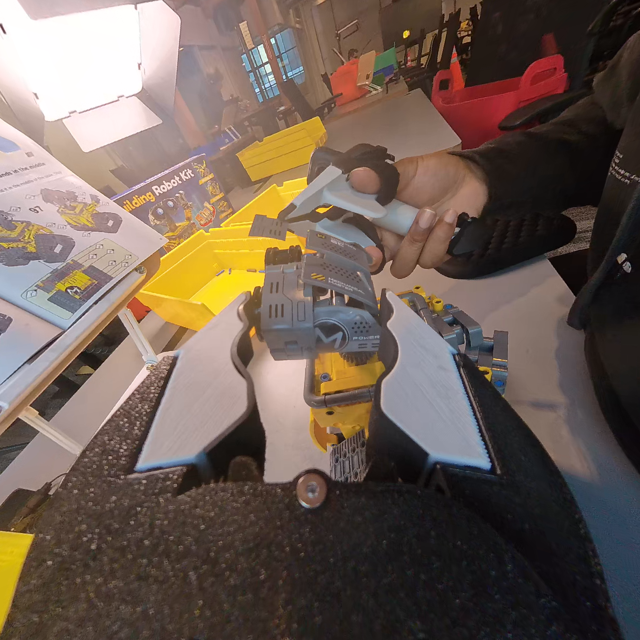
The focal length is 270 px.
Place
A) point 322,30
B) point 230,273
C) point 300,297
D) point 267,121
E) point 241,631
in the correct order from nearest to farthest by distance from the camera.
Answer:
point 241,631 → point 300,297 → point 230,273 → point 267,121 → point 322,30

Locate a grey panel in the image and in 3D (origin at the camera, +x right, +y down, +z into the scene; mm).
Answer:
[268,227], at (-34, -61, 175)

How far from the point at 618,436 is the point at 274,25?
642.1cm

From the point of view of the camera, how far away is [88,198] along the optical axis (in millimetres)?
335

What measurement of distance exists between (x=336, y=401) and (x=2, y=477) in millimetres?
547

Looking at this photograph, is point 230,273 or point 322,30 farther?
point 322,30

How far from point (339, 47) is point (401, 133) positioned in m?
4.782

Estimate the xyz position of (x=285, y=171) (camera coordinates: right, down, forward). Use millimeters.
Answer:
(-124, -536, 971)

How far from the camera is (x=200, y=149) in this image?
2.245 feet

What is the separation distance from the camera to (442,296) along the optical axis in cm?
35.8

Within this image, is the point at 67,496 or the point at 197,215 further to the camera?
the point at 197,215

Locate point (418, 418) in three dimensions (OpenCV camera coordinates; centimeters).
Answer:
(2.6, 2.6, 7.1)

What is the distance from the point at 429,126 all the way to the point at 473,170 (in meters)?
0.678

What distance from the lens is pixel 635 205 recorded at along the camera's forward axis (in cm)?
18.8

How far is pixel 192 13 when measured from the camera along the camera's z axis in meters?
3.951

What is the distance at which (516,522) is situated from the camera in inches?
2.02

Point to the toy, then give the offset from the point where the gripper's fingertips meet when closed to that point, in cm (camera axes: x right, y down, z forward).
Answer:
(346, 391), offset (1.7, 6.0, 1.8)

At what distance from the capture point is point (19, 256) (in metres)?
0.254

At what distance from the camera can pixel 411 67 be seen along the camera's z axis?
3.528 m

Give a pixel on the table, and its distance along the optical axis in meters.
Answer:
(540,349), 0.263 meters
